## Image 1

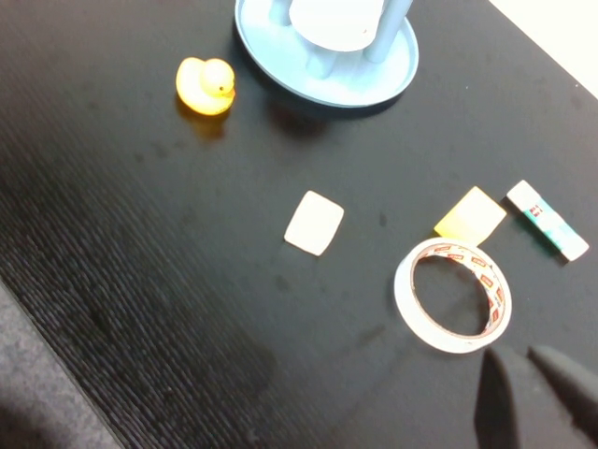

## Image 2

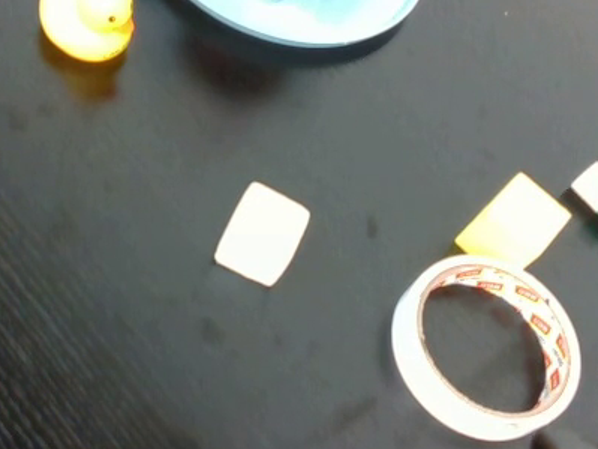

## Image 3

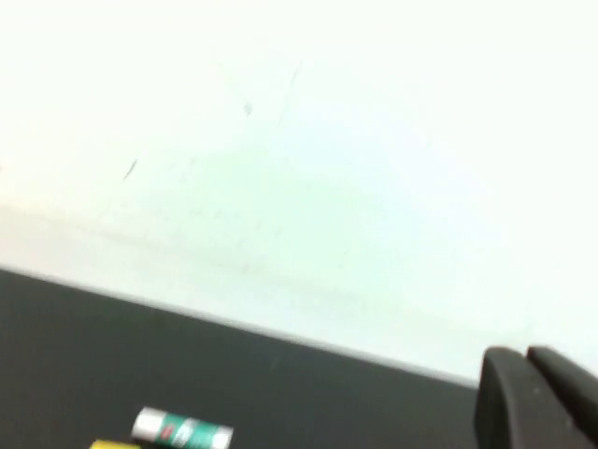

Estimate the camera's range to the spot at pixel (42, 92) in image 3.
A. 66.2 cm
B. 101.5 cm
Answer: A
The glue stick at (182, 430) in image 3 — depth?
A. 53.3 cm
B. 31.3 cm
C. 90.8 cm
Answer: A
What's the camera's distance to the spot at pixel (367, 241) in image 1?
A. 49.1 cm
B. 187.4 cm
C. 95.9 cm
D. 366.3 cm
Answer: A
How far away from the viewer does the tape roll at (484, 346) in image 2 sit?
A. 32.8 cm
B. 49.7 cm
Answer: B
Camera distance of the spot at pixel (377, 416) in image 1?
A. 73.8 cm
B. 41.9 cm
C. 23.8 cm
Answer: B
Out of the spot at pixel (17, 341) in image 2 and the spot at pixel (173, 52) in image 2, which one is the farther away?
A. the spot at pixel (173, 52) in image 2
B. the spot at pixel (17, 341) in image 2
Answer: A
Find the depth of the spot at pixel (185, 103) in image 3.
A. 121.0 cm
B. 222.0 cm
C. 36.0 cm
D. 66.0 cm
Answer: D
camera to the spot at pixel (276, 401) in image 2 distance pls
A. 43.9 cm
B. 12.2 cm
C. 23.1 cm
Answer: A
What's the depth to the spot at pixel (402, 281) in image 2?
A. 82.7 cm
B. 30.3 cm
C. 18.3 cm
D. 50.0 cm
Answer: D
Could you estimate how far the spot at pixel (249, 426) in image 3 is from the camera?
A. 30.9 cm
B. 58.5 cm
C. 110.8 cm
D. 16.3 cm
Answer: B
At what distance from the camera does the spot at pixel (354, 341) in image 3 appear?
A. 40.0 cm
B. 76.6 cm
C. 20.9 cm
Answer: B
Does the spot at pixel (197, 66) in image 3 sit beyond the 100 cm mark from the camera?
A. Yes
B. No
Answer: B
